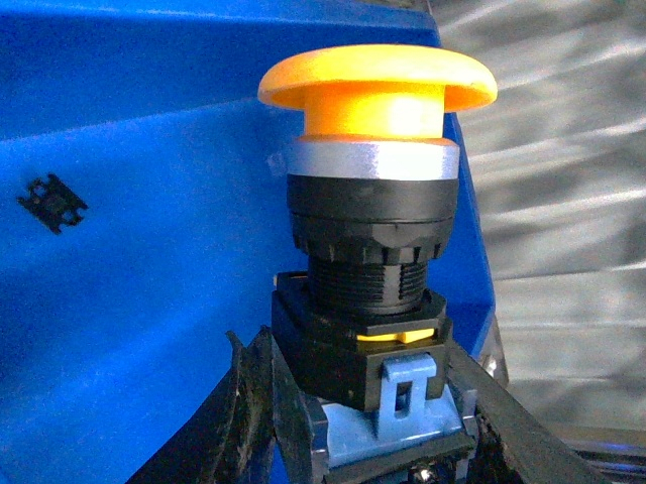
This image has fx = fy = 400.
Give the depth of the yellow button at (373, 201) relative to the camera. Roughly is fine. approximately 0.06m
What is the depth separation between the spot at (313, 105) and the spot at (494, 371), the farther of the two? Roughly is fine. approximately 0.82m
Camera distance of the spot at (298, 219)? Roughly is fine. approximately 0.07m
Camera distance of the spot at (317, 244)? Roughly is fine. approximately 0.07m
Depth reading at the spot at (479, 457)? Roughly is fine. approximately 0.07m
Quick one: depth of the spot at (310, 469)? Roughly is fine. approximately 0.07m
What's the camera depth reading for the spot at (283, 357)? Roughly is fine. approximately 0.08m
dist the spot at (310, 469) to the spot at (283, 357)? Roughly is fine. approximately 0.02m
